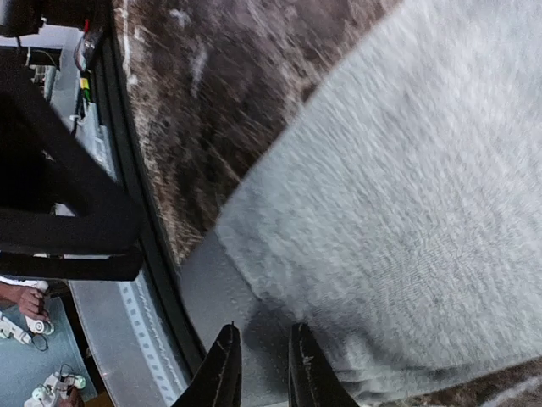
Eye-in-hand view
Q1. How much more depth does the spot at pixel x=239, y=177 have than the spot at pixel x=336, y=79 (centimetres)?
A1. 3.9

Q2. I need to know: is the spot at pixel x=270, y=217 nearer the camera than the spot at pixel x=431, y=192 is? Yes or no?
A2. no

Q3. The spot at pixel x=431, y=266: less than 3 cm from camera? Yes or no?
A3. no

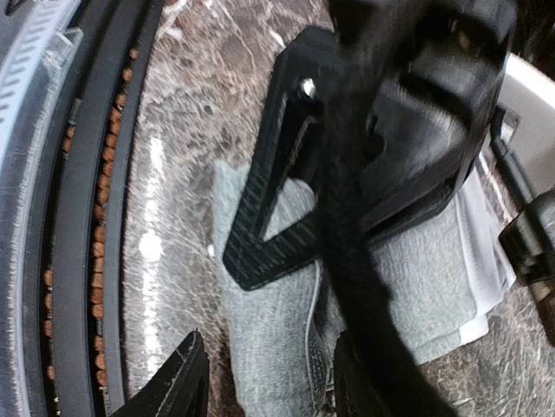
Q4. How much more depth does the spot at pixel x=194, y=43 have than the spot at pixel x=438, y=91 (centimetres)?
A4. 11.0

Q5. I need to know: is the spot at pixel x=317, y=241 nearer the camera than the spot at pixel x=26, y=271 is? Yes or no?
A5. yes

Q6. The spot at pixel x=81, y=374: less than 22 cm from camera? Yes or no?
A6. yes

